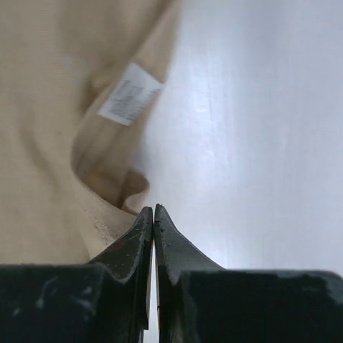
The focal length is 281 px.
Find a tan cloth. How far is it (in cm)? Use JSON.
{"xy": [5, 143], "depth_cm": 16.9}
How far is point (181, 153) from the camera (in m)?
0.181
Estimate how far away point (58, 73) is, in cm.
15.5
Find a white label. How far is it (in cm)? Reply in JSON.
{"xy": [129, 103], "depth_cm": 16.1}
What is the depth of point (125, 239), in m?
0.097
